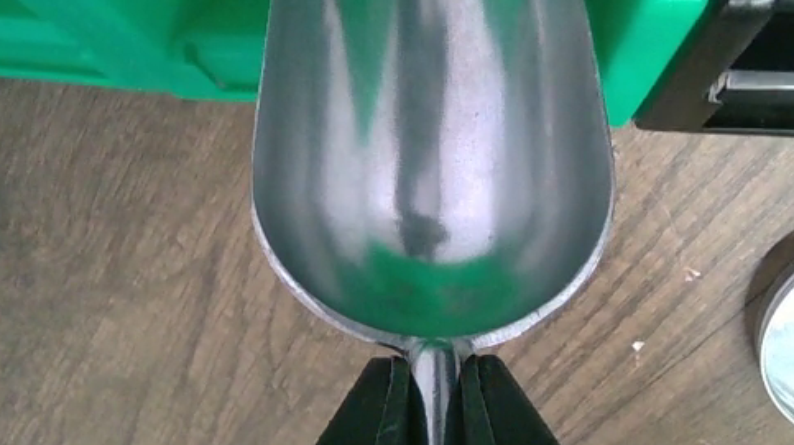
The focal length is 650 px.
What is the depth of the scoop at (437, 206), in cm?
10.2
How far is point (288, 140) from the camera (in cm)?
10.4
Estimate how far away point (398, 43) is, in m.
0.107
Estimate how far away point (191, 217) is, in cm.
23.2
